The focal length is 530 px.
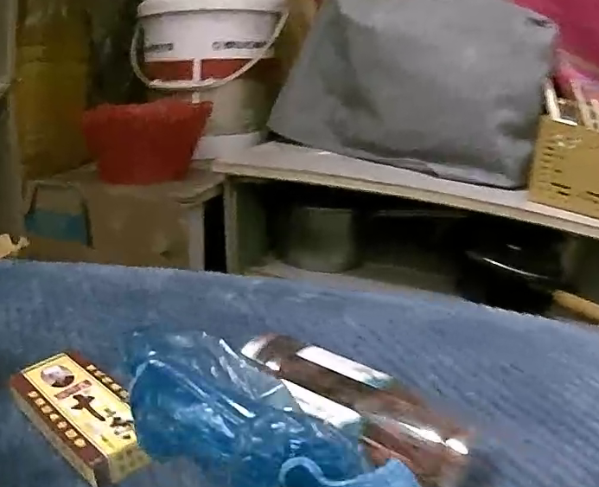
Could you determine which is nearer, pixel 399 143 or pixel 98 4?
pixel 399 143

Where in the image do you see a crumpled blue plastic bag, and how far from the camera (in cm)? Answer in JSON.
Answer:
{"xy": [240, 426], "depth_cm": 13.6}

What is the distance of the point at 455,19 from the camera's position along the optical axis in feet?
2.504

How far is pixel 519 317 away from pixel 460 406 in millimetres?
156

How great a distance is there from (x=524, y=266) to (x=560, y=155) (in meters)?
0.187

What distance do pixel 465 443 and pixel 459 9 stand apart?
723mm

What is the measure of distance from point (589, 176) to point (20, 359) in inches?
29.33

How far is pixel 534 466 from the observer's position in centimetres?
27.6

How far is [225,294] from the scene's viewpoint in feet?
1.502

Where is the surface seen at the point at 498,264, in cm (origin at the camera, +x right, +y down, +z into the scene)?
(30.3, 2.4, 78.0)

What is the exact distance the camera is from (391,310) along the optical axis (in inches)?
17.58

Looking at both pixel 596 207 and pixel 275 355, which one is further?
pixel 596 207

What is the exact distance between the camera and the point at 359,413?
0.266m

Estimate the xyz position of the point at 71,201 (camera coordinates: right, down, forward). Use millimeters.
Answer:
(-370, -83, 816)

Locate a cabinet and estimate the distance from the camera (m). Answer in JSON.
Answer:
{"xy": [455, 201], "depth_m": 0.733}

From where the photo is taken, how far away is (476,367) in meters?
0.374

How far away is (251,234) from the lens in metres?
0.917

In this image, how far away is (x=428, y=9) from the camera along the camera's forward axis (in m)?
0.781

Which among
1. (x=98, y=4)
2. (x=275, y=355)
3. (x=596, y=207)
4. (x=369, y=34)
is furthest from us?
(x=98, y=4)
